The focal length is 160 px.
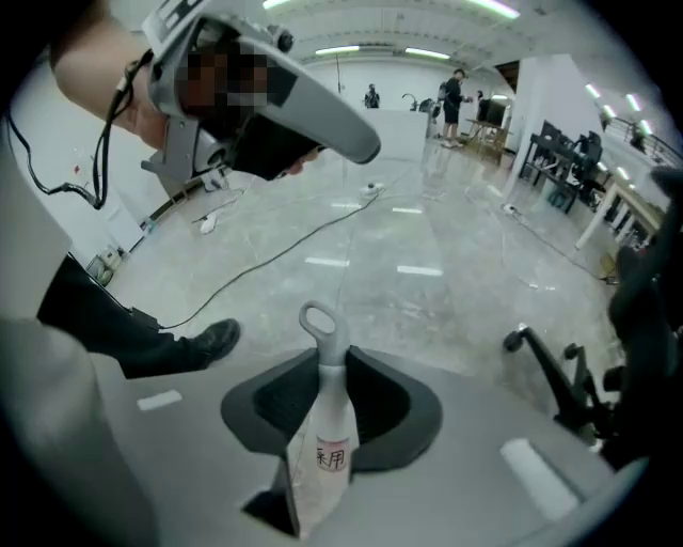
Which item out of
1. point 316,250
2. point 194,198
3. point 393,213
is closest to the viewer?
point 316,250

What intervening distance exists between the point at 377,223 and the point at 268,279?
0.628 metres

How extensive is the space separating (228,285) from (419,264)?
2.816 feet

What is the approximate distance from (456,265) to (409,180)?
1.029 metres

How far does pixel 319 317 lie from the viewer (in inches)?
21.91

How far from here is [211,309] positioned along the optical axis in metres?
0.576

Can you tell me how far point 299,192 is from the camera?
1202 millimetres

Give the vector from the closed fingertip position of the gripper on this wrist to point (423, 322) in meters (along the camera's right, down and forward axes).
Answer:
(0.298, 0.124, 0.395)

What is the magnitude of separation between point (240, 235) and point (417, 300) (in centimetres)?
100.8

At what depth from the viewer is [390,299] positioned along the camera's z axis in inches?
22.28

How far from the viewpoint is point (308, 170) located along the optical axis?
1.587 meters

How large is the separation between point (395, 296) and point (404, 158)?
2.077 meters

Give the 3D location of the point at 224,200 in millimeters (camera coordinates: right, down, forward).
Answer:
(-1122, -694, 1332)

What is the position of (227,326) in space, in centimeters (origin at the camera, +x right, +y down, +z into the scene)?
(-39.0, 19.8, 49.0)

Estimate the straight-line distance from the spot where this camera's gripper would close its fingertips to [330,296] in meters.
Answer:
0.488

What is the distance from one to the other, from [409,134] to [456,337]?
7.341ft

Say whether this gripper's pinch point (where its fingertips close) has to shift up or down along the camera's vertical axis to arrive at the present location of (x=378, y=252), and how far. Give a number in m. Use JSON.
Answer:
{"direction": "up", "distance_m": 0.134}

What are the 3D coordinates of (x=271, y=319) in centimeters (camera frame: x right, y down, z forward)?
(-23.8, 17.8, 54.2)

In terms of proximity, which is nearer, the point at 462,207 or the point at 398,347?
the point at 398,347

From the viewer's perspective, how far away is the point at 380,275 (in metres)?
0.640

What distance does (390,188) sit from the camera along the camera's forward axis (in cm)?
115.8

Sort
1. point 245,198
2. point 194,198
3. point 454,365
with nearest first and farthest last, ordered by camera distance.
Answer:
point 454,365 → point 245,198 → point 194,198

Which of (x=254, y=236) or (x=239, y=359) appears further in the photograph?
(x=254, y=236)

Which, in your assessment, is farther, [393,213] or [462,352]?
[393,213]

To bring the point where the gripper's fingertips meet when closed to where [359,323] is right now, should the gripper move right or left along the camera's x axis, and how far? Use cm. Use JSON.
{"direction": "right", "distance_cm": 7.7}

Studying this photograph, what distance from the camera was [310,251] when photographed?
0.751m

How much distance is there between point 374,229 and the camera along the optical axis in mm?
833
